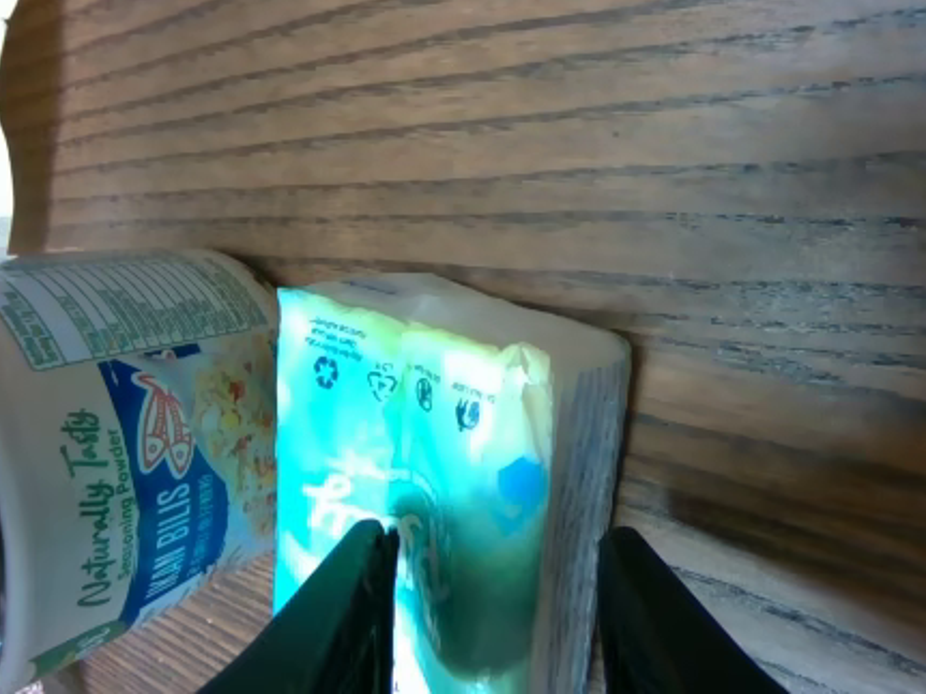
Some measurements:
Query: How far forward along the approach axis does the jar sit relative to the gripper's fingertips? Tell me briefly.
Result: 0.012 m or so.
Query: Tell me which way, left or right, the TCP should go for the jar. Tell me briefly.
Result: Left.
